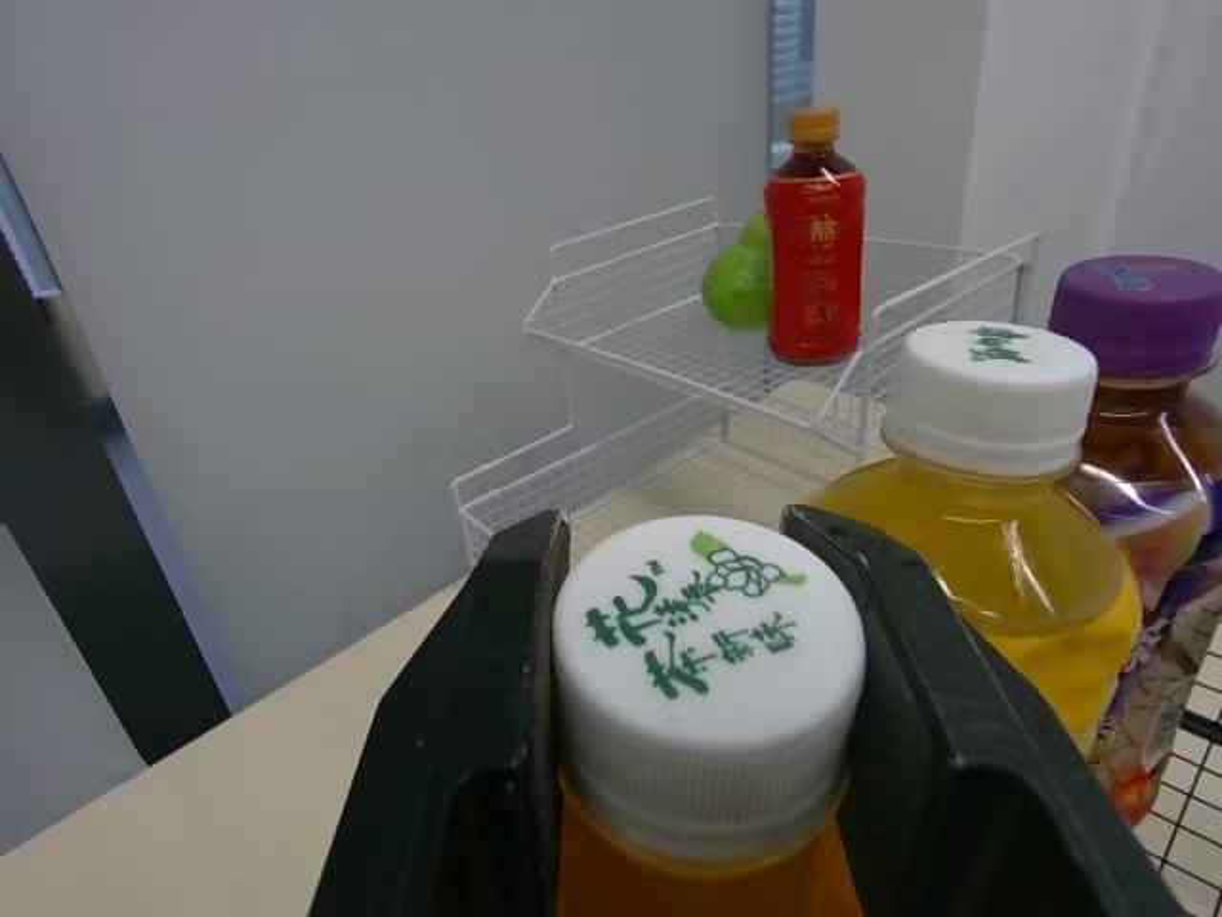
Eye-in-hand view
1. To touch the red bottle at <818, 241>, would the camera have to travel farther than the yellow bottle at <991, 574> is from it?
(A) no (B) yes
(B) yes
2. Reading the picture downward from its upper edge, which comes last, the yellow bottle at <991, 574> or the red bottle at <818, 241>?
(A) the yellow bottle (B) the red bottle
(A) the yellow bottle
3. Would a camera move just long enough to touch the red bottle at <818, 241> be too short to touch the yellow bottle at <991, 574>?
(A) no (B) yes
(A) no
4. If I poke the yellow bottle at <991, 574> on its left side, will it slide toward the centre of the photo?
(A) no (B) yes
(A) no
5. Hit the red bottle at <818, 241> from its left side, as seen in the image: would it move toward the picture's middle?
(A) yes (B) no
(B) no
